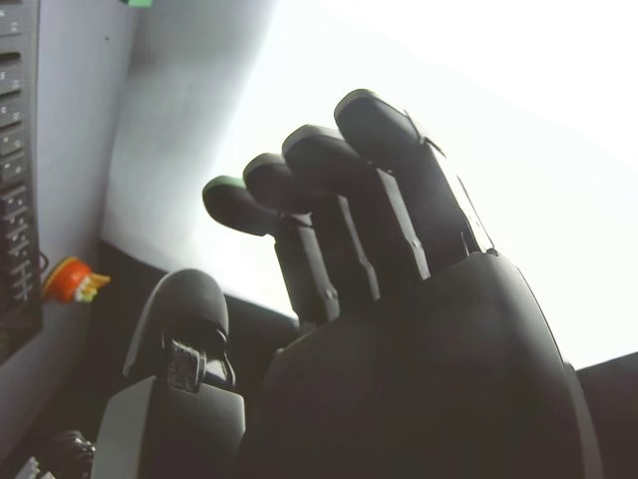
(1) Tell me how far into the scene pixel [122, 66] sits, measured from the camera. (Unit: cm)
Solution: ~30.8 centimeters
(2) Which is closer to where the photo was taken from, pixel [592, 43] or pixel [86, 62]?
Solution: Pixel [86, 62]
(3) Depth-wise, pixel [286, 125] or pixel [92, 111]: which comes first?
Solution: Pixel [92, 111]
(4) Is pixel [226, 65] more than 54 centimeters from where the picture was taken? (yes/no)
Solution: No
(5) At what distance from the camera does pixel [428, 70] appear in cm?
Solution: ~33.4 centimeters
